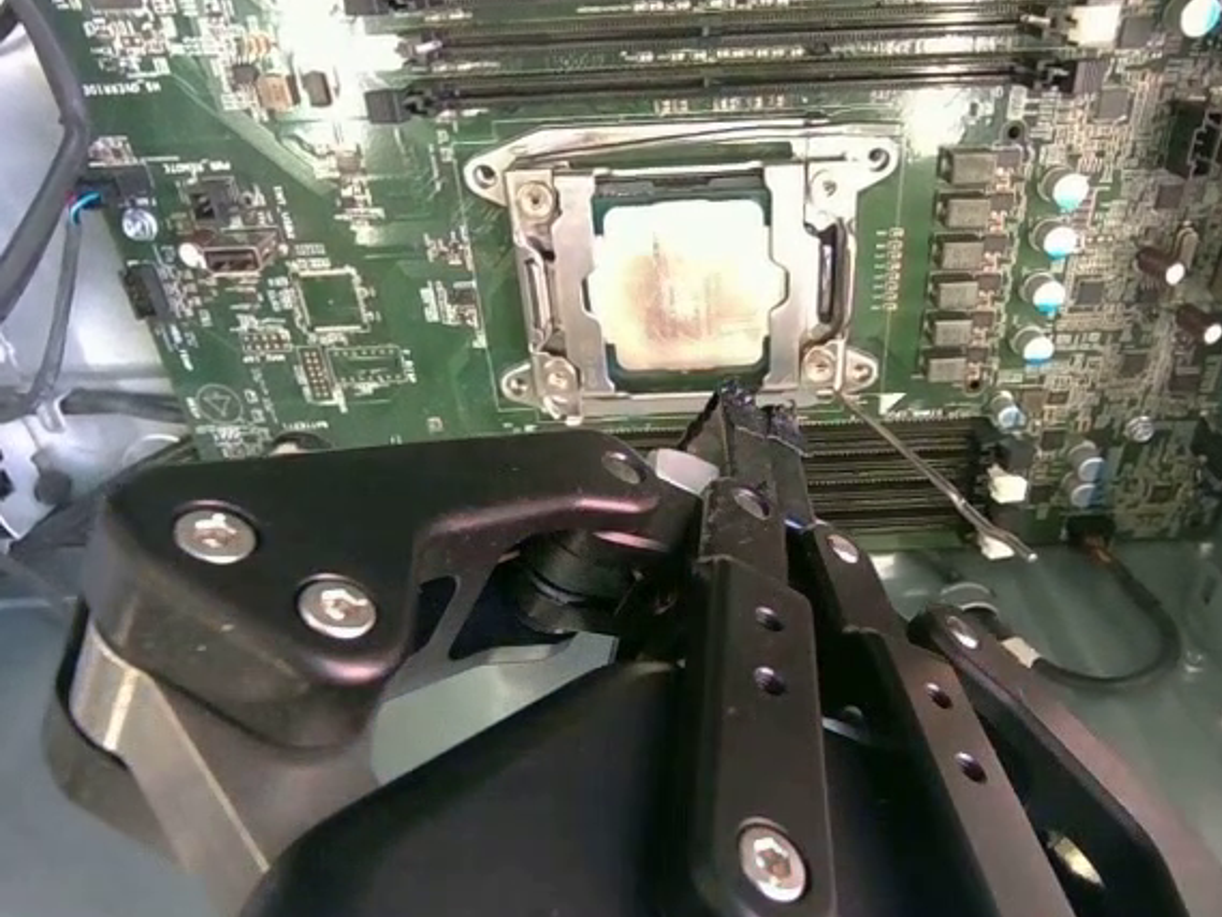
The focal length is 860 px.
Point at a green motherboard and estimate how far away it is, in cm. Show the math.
Position in the image: (417, 211)
Edges: (127, 260), (1216, 260)
Size in the image = 1216 - 127 = 1089 px
True size ≈ 27.7 cm
Distance = focal length × true size / size in the image = 860 × 27.7 / 1089 = 21.9 cm
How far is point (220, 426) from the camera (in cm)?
24.1
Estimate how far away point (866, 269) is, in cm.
21.7
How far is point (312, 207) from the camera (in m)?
0.21
